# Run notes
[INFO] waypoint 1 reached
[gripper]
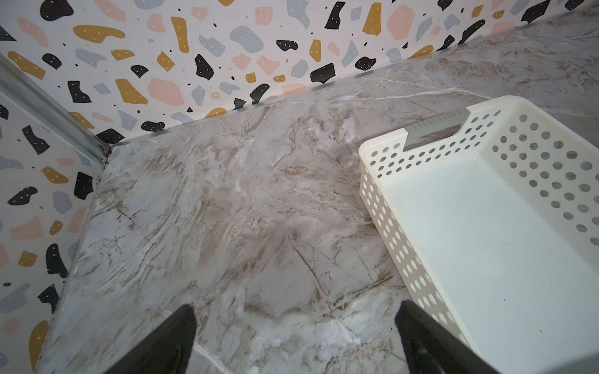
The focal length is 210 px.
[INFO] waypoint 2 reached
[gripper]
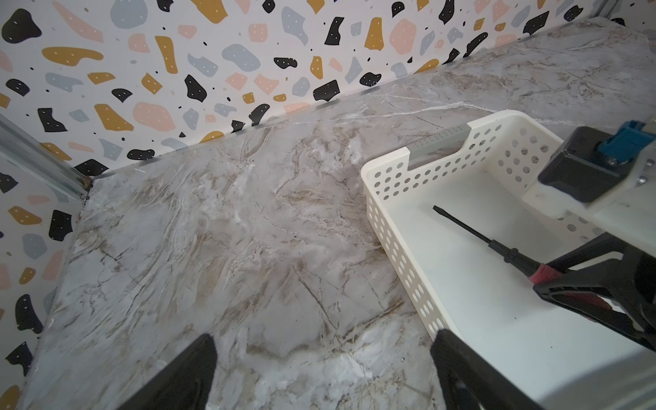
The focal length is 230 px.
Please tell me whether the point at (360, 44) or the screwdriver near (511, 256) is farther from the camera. point at (360, 44)
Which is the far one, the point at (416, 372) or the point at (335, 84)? point at (335, 84)
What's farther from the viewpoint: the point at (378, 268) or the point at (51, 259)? point at (51, 259)
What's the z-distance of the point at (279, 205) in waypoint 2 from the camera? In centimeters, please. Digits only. 34.9
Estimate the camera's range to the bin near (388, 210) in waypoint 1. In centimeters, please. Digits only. 21.9
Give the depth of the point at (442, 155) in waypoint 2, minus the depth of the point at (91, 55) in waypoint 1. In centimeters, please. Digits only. -6.4
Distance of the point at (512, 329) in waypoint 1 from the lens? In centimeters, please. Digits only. 20.6
